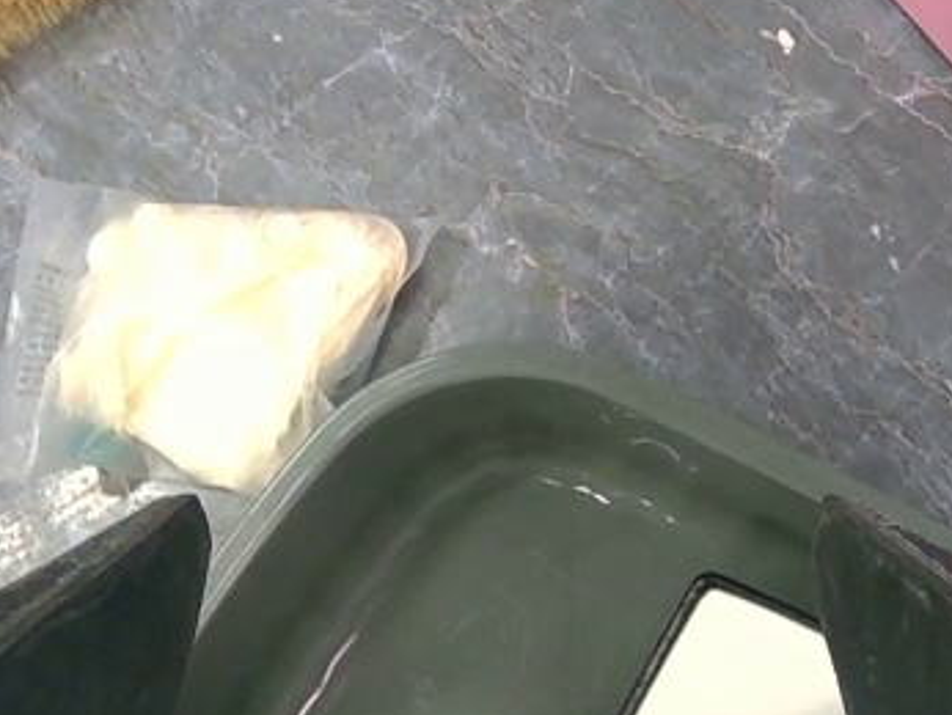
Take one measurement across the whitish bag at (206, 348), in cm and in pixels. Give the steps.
Physical size ≈ 10.3 cm
Endpoints: (8, 328), (366, 365)
Size in pixels = √((366 − 8)² + (365 − 328)²) = 360 px
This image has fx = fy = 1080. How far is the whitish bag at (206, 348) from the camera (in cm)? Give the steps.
Depth = focal length × physical size / size in pixels = 1080 × 10.3 / 360 = 30.9 cm
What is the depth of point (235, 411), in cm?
29.2
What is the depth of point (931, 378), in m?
0.301
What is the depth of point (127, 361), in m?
0.301
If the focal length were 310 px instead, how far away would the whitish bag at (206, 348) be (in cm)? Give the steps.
Depth = focal length × physical size / size in pixels = 310 × 10.3 / 360 = 8.9 cm
